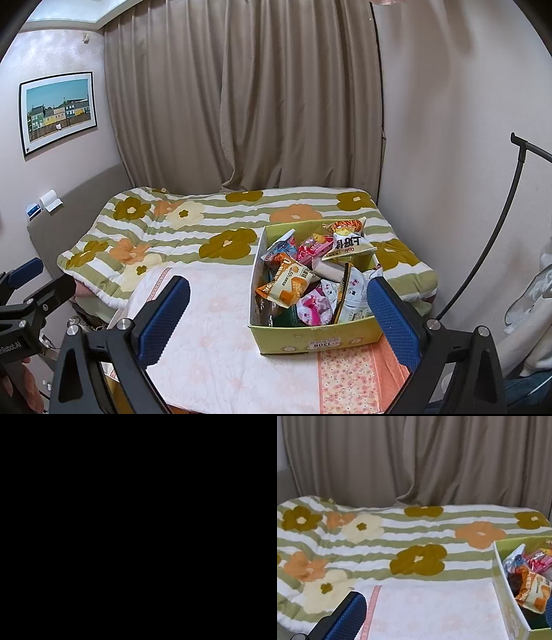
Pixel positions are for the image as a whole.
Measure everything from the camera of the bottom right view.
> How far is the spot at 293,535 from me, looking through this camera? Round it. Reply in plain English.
That's 1.18 m.
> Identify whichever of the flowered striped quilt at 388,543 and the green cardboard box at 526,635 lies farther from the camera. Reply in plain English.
It's the flowered striped quilt.
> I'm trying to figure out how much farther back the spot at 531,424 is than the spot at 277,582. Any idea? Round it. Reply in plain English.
0.45 m.
